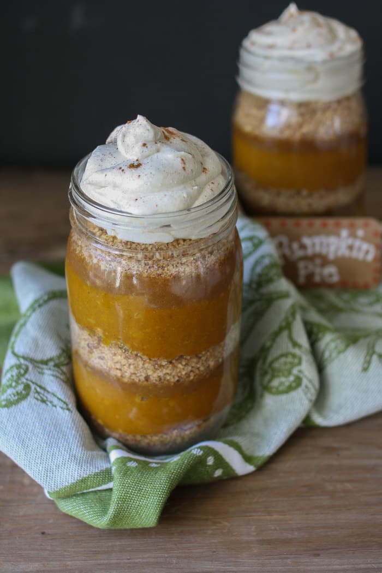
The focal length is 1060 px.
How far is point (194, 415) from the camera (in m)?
0.539
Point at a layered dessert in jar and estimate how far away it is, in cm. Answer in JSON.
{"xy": [155, 287], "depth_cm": 49.1}
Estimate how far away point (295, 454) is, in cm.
55.9
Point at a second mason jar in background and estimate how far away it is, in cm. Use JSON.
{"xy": [301, 117], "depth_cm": 65.0}
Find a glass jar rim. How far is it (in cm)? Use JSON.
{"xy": [157, 221], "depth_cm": 47.7}
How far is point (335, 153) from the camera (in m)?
0.662
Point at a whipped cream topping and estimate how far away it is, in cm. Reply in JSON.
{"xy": [156, 184], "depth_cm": 47.8}
